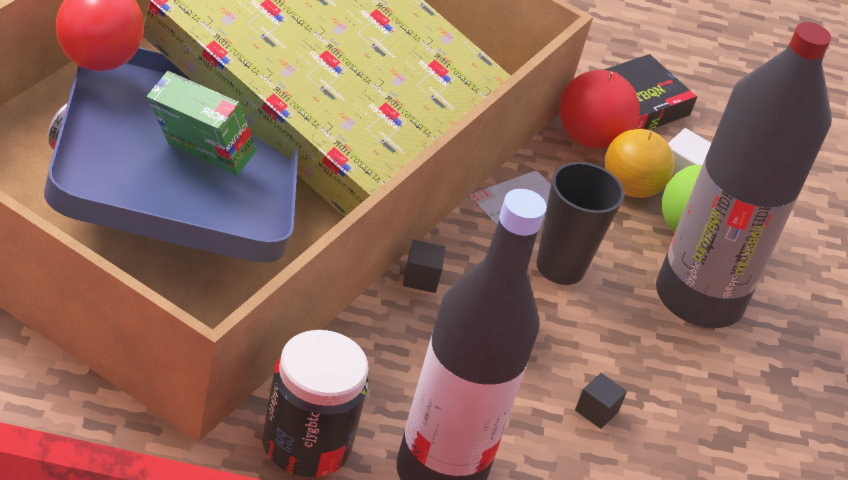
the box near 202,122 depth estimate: 148 centimeters.
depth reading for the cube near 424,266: 155 centimeters.
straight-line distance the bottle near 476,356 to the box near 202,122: 36 centimeters.
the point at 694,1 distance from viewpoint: 199 centimeters.
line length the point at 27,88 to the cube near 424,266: 43 centimeters.
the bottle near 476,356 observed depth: 127 centimeters.
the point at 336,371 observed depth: 134 centimeters.
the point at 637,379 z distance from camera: 154 centimeters.
